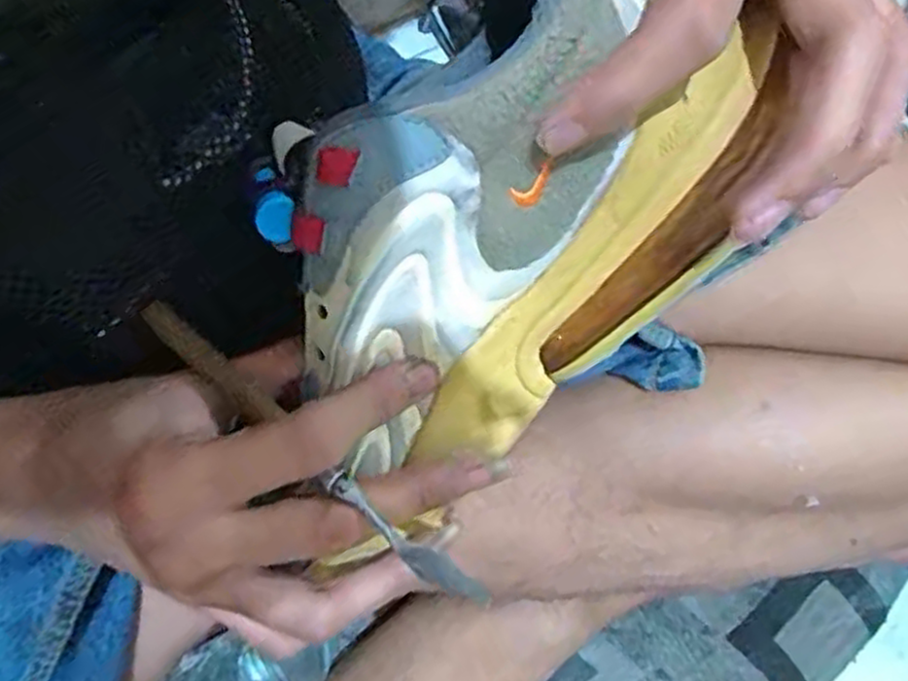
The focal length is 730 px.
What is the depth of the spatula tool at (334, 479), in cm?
22.9
